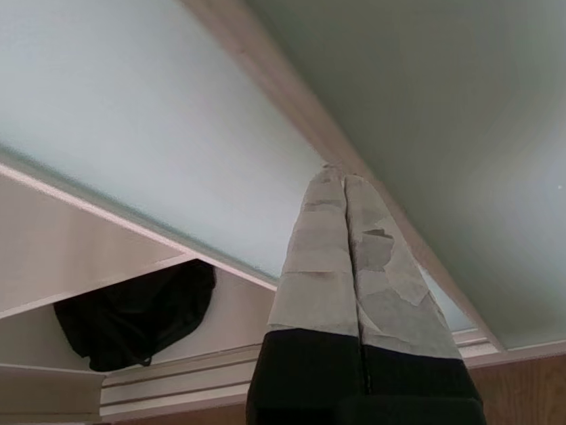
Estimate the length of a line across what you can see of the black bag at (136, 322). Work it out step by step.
Real size ≈ 33.5 cm
Endpoints: (70, 343), (210, 299)
Size in pixels = √((210 − 70)² + (343 − 299)²) = 147 px
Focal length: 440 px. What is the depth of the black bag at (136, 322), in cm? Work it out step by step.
Depth = focal length × real size ÷ size in pixels = 440 × 33.5 ÷ 147 = 100.3 cm
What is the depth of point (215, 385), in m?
0.927
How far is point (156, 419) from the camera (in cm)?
100.7
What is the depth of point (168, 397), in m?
0.966
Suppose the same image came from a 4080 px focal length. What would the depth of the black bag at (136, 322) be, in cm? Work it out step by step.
Depth = focal length × real size ÷ size in pixels = 4080 × 33.5 ÷ 147 = 929.8 cm
